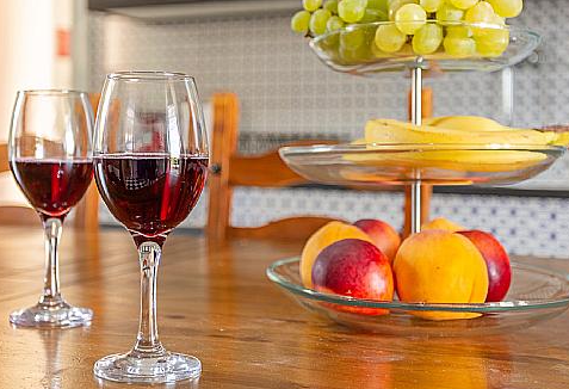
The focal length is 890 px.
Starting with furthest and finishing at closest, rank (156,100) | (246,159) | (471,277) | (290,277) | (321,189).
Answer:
(321,189) > (246,159) > (290,277) > (471,277) > (156,100)

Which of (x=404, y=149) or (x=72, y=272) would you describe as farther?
(x=72, y=272)

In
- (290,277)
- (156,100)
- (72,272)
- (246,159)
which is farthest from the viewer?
(246,159)

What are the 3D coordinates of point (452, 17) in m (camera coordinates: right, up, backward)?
(0.16, 0.17, -0.87)

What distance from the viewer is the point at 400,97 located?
3.11 m

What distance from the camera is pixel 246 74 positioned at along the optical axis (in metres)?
3.35

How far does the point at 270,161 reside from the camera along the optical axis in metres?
1.61

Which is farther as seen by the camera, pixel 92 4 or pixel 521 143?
pixel 92 4

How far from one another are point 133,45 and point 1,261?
2.54m

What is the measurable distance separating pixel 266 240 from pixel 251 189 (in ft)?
5.72

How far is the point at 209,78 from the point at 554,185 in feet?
4.51

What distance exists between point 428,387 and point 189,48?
3.01m

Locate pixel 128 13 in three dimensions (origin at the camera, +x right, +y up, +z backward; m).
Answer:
(-0.60, 0.69, -3.35)

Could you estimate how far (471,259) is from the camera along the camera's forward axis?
28.2 inches

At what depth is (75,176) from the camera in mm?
815

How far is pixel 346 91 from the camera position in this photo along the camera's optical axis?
320 centimetres

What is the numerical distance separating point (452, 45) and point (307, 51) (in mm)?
2407

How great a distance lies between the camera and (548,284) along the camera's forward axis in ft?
2.83

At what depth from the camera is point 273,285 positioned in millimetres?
977

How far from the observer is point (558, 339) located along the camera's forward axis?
2.37ft

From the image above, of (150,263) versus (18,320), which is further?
(18,320)

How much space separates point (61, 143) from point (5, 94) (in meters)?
4.33

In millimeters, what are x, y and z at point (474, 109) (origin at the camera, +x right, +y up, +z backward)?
(634, 285, -2991)
